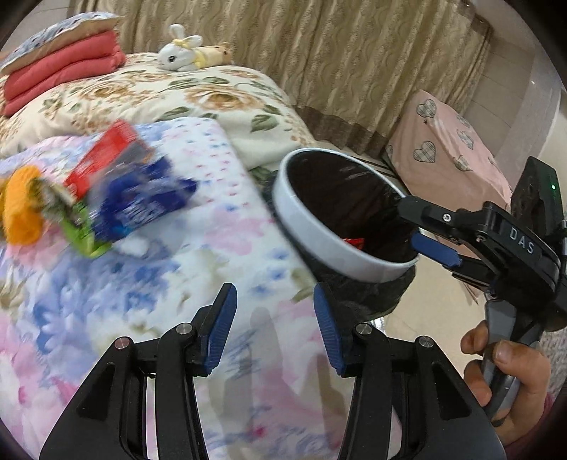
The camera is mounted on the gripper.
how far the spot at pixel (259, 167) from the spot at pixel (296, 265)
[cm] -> roughly 30.7 centimetres
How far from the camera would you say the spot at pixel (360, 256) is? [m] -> roughly 0.170 metres
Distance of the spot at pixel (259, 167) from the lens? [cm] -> roughly 44.5 centimetres
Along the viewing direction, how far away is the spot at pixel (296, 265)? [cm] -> roughly 18.9 centimetres
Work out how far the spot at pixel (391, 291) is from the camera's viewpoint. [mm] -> roughly 192 millimetres
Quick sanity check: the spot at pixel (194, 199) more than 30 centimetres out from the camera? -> no
